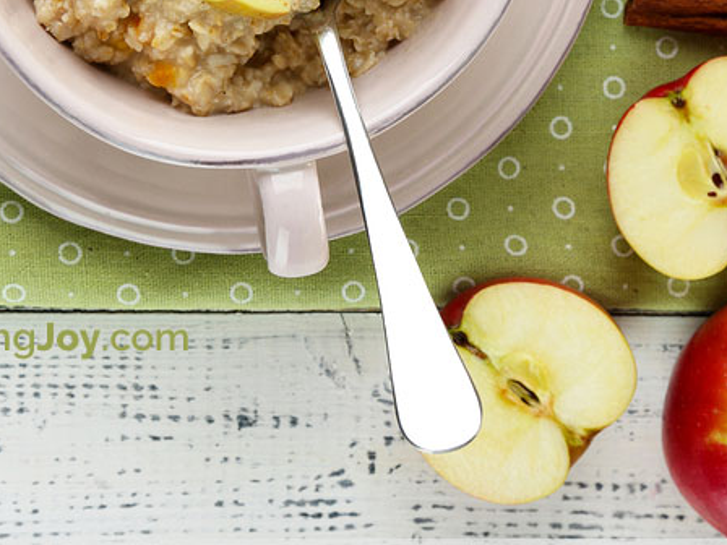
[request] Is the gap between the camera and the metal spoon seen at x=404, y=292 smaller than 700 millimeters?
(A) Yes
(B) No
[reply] (A)
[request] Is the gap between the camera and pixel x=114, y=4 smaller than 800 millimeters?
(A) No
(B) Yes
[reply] (B)
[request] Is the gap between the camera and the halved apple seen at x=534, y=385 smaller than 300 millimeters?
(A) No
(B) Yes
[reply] (A)
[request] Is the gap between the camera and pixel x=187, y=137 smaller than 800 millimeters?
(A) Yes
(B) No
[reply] (A)
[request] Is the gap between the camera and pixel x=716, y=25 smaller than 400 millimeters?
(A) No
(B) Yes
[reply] (A)
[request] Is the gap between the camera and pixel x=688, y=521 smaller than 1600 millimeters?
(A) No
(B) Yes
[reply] (B)
